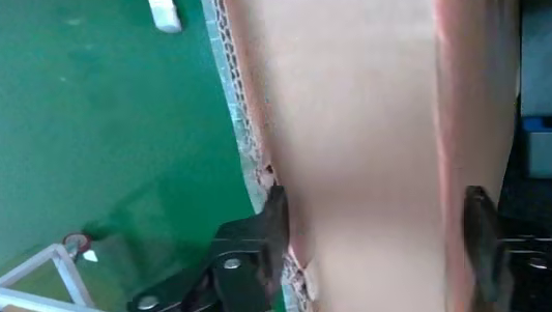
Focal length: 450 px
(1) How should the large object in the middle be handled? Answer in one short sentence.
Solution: Grip it by its sides with gentle pressure so the cardboard doesn't get crushed.
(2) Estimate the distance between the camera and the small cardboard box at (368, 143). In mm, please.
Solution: approx. 140 millimeters
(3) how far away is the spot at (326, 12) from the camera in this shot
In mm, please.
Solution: approx. 130 millimeters
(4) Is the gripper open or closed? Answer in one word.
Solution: Open
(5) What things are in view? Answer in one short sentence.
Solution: There is a brown cardboard box, a green surface, a small white object, a white frame, a small red round item and black gripper fingers.
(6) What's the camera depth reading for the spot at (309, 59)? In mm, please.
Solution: approx. 138 millimeters
